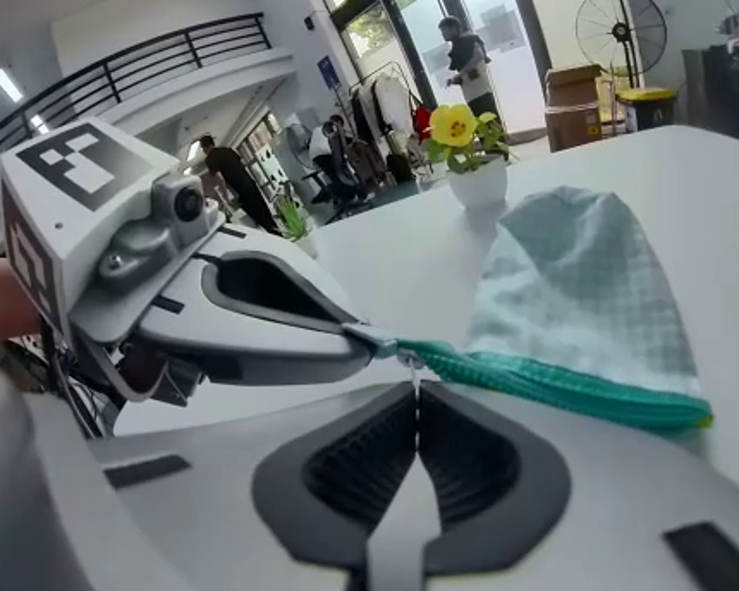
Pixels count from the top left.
Q1. What's the camera's distance to the spot at pixel (389, 74)? Measure in centimeters. No need to be exact. Number only.
A1. 266

Q2. I want to know how far the pouch at (583, 277) is from the camera. Measure in centimeters. No need to be exact. Number only. Answer 'absent' if you can't see it.
A2. 14

Q3. I'm trying to tell which is farther from the camera, the spot at pixel (311, 375) or the spot at pixel (366, 430).
A3. spot at pixel (311, 375)

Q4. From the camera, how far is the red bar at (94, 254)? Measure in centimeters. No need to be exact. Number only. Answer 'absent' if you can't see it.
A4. absent

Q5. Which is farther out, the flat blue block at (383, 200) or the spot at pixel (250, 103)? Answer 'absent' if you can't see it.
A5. absent

